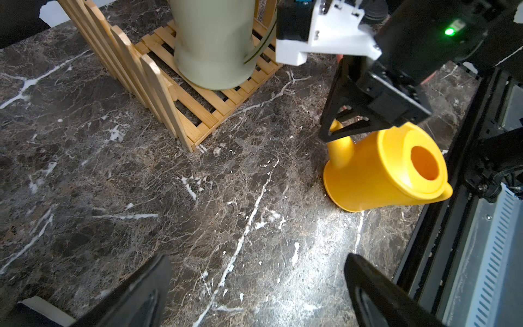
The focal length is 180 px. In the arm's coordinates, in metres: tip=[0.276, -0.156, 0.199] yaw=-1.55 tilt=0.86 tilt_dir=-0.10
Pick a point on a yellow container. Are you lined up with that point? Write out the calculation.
Yellow container: at (389, 169)
Spot straight below the gripper: (239, 246)
Error right in the image ≈ 0.157 m
Error up in the image ≈ 0.076 m
Image right, in the arm's axes = (cos(yaw), sin(yaw)) = (cos(-1.55), sin(-1.55)) = (0.021, -1.000)
Image up, in the arm's axes = (-sin(yaw), cos(yaw)) = (1.000, 0.021)
Move = error right × image right + error up × image up = 0.157 × (0.021, -1.000) + 0.076 × (1.000, 0.021) = (0.079, -0.155) m
Target = tip + move = (0.276, -0.156) + (0.079, -0.155) = (0.355, -0.311) m
Length of the move = √(0.079² + (-0.155)²) = 0.174 m
Lined up (within 0.02 m)? 0.174 ≥ 0.02, so no
